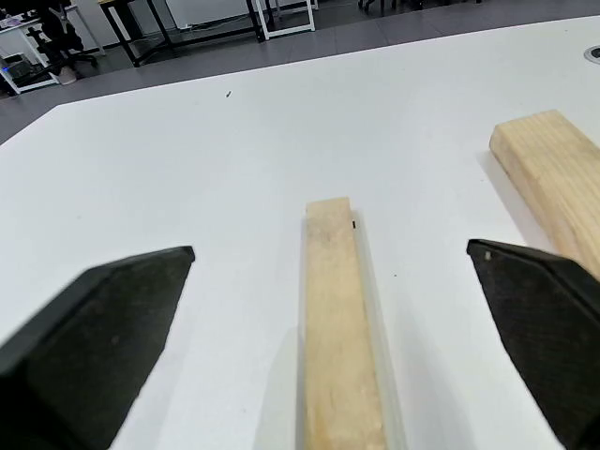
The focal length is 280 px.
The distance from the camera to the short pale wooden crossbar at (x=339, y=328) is 12.0 cm.
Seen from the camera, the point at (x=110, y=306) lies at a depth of 5.9 cm.
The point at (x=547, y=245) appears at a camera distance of 15.0 cm.
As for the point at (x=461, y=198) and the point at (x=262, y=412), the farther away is the point at (x=461, y=198).
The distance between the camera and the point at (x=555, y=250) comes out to 14.5 cm.
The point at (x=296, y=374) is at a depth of 12.4 cm.
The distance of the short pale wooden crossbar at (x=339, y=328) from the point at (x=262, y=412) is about 4.6 cm.
